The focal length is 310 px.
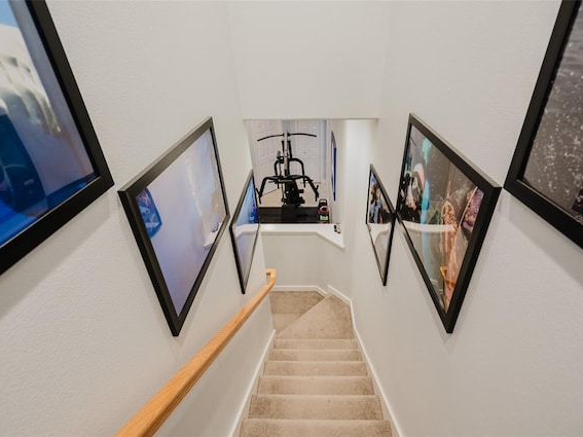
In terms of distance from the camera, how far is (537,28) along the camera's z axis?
726 millimetres

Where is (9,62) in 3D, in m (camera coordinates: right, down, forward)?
(-0.46, -0.26, 0.51)

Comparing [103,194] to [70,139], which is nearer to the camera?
[70,139]

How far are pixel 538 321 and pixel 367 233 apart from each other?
88.5 inches

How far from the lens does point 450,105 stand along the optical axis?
1183 mm

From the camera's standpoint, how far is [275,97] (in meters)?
2.44

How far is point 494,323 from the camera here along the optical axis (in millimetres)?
930

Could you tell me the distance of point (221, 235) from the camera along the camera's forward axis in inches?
69.8

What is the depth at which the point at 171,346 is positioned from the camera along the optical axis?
1147 millimetres

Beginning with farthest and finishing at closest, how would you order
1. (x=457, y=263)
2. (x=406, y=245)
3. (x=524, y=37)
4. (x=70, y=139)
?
(x=406, y=245), (x=457, y=263), (x=524, y=37), (x=70, y=139)

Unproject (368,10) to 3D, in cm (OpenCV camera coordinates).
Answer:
(52, -141, 214)

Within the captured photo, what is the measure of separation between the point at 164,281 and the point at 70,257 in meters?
0.39

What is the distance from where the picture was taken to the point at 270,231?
497cm

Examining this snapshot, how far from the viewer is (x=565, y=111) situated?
2.07ft

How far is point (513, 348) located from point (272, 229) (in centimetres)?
425

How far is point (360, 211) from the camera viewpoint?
10.9ft

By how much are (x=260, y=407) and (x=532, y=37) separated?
2707 mm

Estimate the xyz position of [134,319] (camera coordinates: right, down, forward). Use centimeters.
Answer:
(-46, 29, 91)

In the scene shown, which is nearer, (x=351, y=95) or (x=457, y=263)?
(x=457, y=263)

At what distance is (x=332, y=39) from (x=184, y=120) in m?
1.47

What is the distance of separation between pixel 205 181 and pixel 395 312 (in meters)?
1.42

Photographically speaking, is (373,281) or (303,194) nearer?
(373,281)

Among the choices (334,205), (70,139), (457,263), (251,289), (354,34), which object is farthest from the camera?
(334,205)
